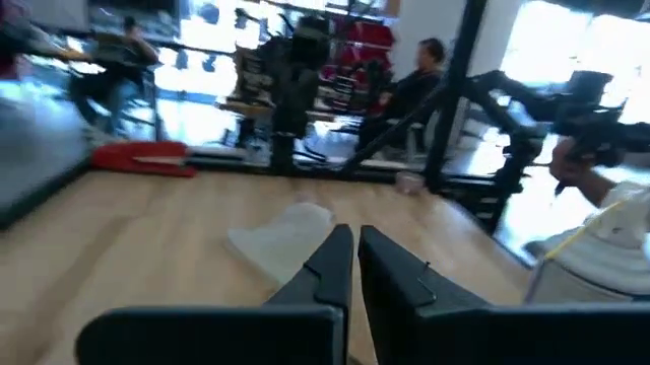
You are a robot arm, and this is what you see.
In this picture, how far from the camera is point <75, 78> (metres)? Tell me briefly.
Close to 2.780 m.

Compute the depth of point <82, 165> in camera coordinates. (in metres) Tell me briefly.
0.606 m or so.

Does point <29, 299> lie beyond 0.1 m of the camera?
yep

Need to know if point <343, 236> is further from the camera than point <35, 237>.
nope

